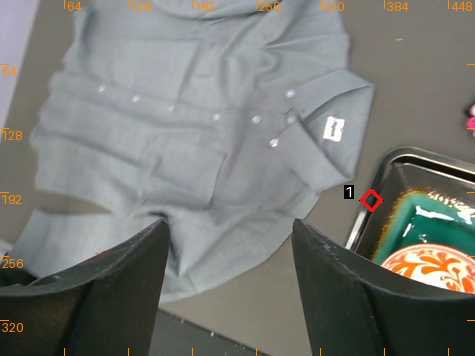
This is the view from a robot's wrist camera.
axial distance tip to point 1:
145 millimetres
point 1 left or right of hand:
right
